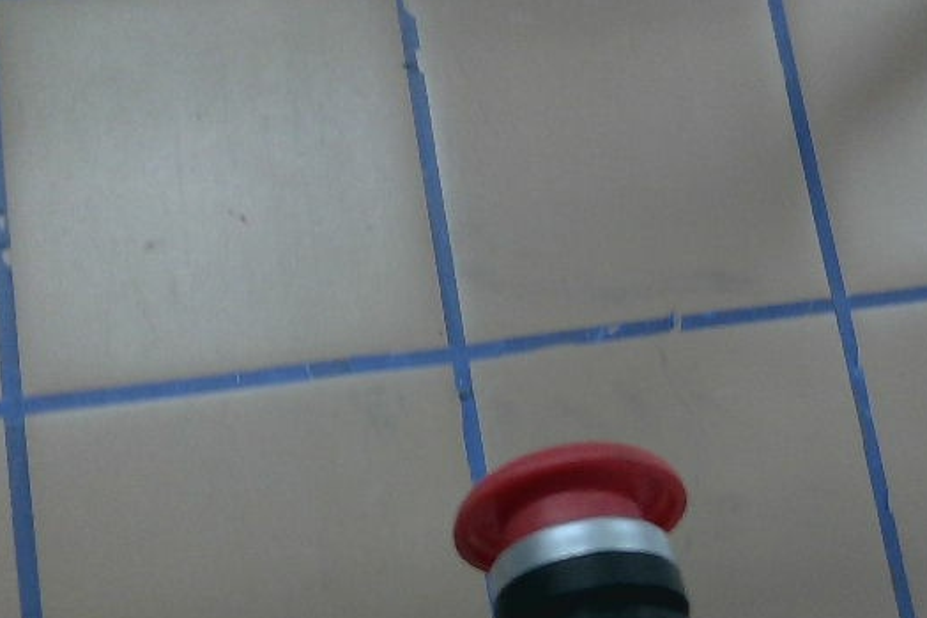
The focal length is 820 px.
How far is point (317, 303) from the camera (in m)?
0.467
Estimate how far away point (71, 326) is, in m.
0.447
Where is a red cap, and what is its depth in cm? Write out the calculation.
Location: (559, 484)
Opposite edges: (456, 523), (675, 474)
Apparent span = √((675 - 456)² + (523 - 474)²) = 224 px
True span ≈ 4.0 cm
Depth = focal length · true span / apparent span = 820 · 4.0 / 224 = 14.6 cm
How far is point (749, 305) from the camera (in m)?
0.503
